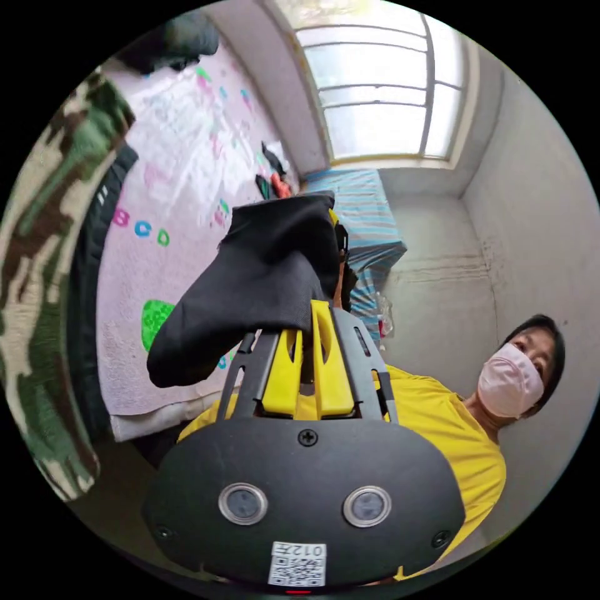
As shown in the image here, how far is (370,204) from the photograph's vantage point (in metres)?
1.820

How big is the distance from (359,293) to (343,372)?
1.787 m

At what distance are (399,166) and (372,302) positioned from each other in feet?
7.344

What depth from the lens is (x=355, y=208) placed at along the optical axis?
6.027 ft

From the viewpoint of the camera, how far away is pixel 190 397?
35.3 cm

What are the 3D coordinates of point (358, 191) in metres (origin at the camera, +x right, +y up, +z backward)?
(0.715, 1.446, -1.892)

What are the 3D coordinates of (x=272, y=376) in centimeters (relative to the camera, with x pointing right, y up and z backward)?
(-1.3, -3.1, -7.3)

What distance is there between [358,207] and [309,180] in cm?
87.3

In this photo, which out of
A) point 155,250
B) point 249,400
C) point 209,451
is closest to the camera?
point 209,451

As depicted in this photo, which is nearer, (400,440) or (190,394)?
(400,440)

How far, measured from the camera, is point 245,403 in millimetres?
61

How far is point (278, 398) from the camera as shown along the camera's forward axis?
0.212 ft

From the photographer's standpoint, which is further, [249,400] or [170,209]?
[170,209]

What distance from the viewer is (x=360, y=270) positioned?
1755 mm

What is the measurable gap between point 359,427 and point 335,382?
24 millimetres

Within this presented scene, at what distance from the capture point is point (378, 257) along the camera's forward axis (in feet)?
5.809

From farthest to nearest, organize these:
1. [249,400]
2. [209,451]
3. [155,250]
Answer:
[155,250] → [249,400] → [209,451]

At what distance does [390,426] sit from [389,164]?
10.500ft

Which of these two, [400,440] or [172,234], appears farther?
[172,234]

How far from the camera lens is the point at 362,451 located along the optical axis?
0.042 metres

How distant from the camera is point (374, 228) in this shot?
174.2cm

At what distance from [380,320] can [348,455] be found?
1.833 metres

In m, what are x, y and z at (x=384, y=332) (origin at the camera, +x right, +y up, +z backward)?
(0.857, -0.282, -1.693)
